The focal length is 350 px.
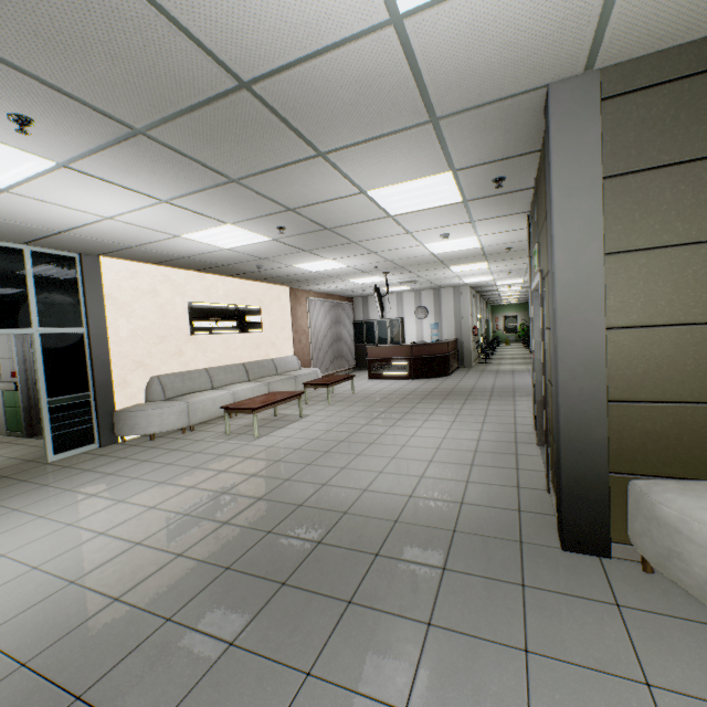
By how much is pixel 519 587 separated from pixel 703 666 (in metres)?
0.83

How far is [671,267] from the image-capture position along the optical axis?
224cm

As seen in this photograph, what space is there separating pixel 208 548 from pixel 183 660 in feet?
3.44

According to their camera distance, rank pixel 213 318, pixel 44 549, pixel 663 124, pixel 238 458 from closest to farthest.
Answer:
pixel 663 124, pixel 44 549, pixel 238 458, pixel 213 318

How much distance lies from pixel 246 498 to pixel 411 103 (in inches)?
153

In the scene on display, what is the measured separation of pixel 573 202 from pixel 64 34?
121 inches

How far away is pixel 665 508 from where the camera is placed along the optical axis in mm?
2041

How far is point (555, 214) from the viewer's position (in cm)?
245

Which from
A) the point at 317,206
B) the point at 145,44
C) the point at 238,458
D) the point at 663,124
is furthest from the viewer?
the point at 238,458

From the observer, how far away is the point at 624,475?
2428mm

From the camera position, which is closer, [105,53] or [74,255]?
[105,53]

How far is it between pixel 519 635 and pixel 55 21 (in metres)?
3.93

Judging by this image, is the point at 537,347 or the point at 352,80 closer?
the point at 352,80

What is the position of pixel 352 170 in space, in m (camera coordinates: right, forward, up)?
(-0.01, 3.50, 1.81)

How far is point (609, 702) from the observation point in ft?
5.10

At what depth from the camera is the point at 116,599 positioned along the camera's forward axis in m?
2.38

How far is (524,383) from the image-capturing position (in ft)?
31.9

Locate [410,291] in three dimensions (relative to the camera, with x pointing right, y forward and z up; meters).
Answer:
(2.39, 14.84, 2.62)

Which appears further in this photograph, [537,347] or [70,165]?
[537,347]

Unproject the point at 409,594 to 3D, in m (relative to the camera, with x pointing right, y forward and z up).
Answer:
(0.36, 2.26, -1.54)

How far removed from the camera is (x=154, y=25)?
5.84 ft

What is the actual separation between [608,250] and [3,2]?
3508 millimetres

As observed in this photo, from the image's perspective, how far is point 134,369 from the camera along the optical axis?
666cm
